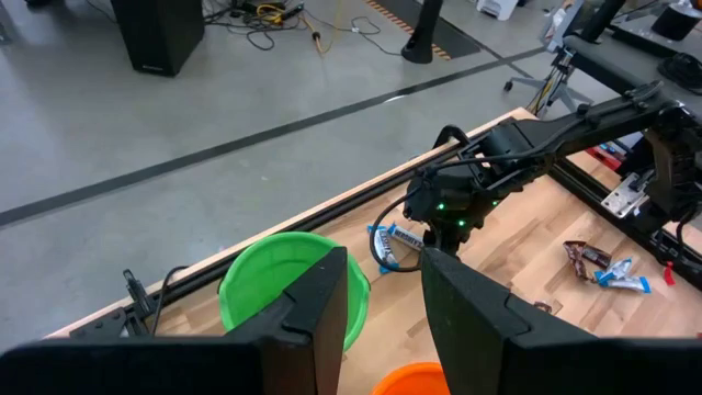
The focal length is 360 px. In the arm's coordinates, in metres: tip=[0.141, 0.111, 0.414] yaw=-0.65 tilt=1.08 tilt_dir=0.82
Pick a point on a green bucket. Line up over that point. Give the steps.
Green bucket: at (283, 254)
Spot straight below the gripper: below the picture
Error right in the picture ≈ -0.046 m
Error up in the picture ≈ 0.199 m
Picture right, in the arm's axes = (cos(yaw), sin(yaw)) = (cos(-0.65), sin(-0.65)) = (0.796, -0.605)
Picture up, in the arm's axes = (-sin(yaw), cos(yaw)) = (0.605, 0.796)
Move = error right × picture right + error up × picture up = -0.046 × (0.796, -0.605) + 0.199 × (0.605, 0.796) = (0.084, 0.186) m
New position = tip + move = (0.141, 0.111) + (0.084, 0.186) = (0.225, 0.297) m
Length of the move = √(0.084² + 0.186²) = 0.204 m
Lined up already (within 0.02 m)? 0.204 ≥ 0.02, so no
